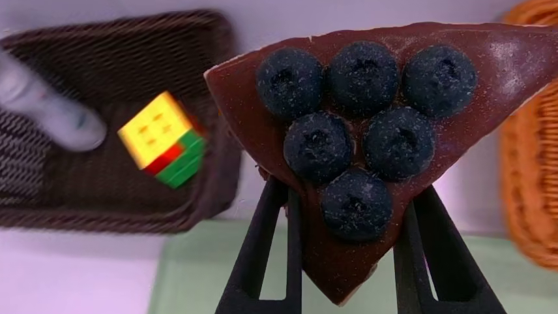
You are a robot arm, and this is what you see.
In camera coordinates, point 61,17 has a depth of 439 mm.
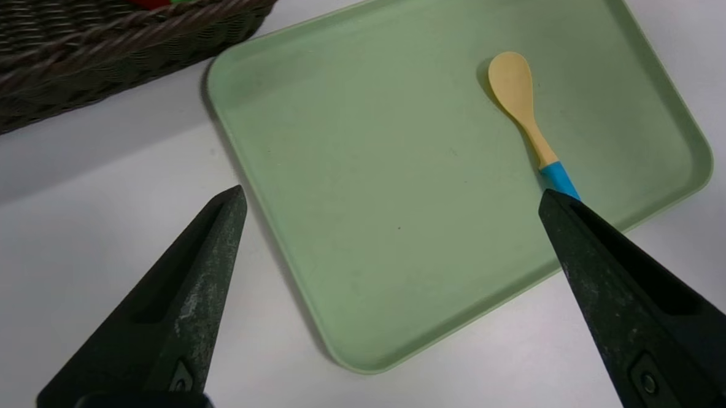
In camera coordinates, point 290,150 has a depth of 306 mm.
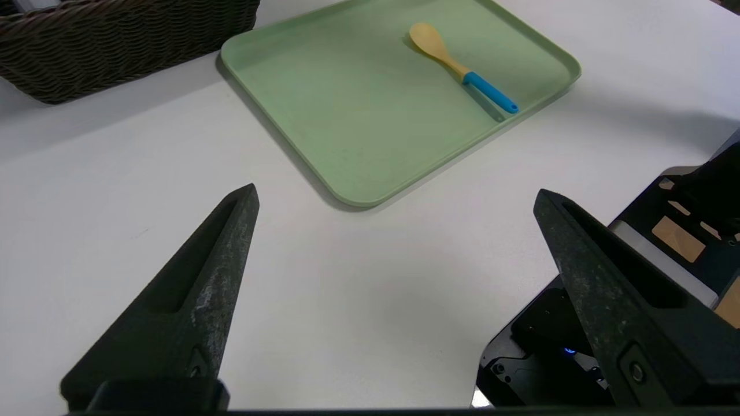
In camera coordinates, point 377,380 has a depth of 264 mm.
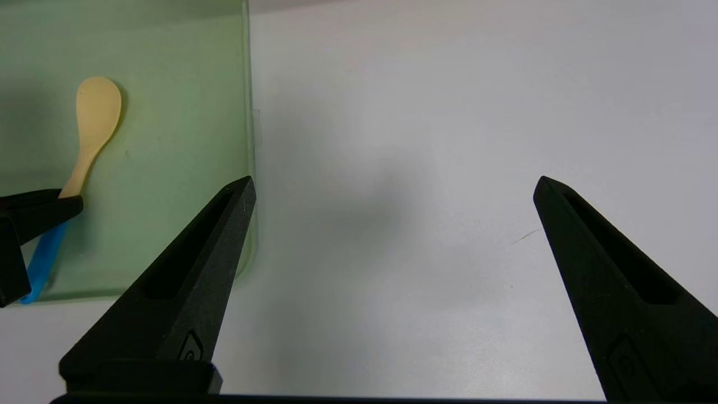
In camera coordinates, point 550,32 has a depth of 286 mm.
